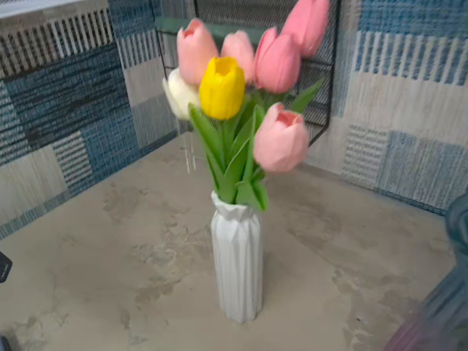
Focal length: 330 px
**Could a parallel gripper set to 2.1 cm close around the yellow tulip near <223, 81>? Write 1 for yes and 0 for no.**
0

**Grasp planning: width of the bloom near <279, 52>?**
3.5 cm

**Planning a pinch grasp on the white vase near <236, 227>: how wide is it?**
5.5 cm

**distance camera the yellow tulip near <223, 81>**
23.9 cm

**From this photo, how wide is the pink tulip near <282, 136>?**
3.4 cm

